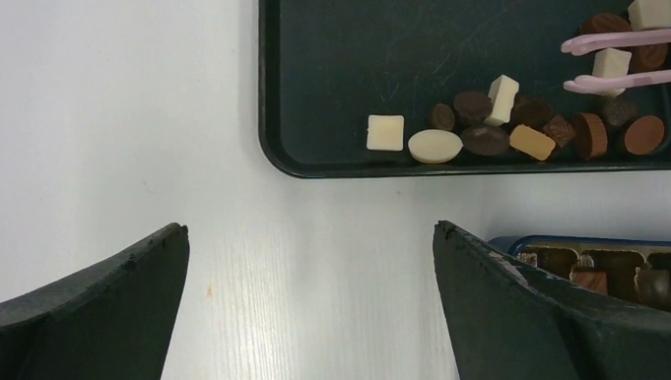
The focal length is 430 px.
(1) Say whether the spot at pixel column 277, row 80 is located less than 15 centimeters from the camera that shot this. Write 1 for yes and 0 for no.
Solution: 0
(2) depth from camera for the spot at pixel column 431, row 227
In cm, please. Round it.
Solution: About 34 centimeters
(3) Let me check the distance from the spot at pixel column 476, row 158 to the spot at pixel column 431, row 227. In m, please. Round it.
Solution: About 0.07 meters
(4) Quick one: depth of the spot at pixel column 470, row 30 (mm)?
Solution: About 358 millimeters
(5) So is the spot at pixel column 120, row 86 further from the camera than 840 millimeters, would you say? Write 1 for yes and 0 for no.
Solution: 0
